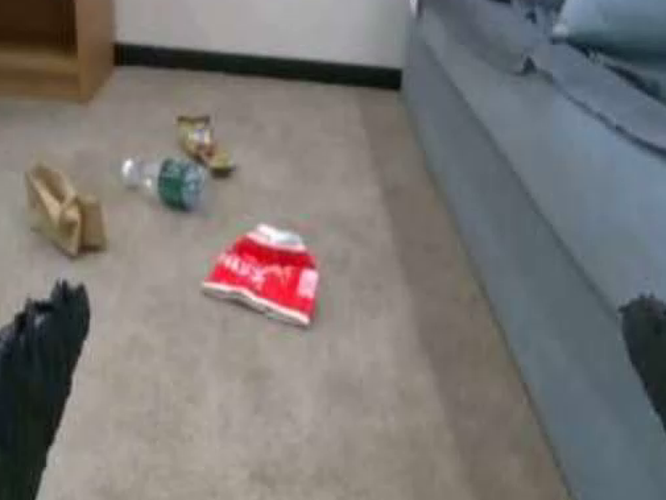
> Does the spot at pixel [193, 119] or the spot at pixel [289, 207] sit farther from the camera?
the spot at pixel [193, 119]
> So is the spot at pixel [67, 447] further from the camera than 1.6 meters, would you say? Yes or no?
no
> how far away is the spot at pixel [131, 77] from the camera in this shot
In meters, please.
approximately 1.734 meters
